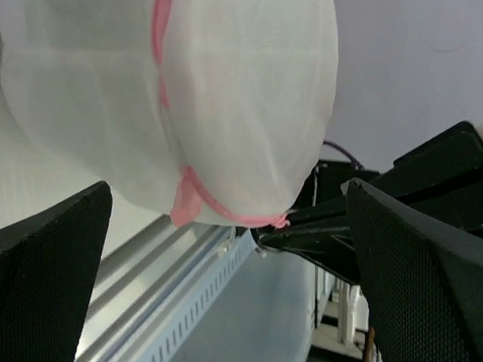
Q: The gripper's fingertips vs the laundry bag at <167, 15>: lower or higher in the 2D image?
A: lower
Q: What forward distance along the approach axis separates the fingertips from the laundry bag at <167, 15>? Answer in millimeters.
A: 40
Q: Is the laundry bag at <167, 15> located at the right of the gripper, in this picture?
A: no
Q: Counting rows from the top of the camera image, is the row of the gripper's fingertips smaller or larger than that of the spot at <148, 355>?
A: smaller
